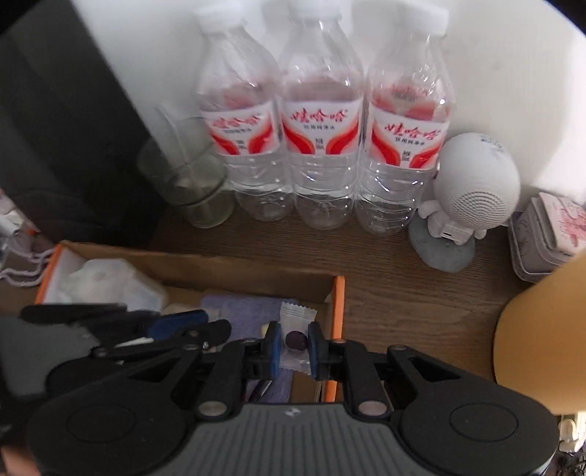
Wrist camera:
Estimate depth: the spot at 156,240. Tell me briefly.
That's 30.8 centimetres.
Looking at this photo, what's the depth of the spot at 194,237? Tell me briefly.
Roughly 30.3 centimetres.
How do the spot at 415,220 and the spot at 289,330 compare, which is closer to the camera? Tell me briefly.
Should be the spot at 289,330.
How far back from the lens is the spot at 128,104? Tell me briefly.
Close to 21.6 centimetres.
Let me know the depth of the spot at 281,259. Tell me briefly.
Its depth is about 27.9 centimetres.
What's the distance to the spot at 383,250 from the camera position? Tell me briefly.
It's roughly 27.1 centimetres from the lens.
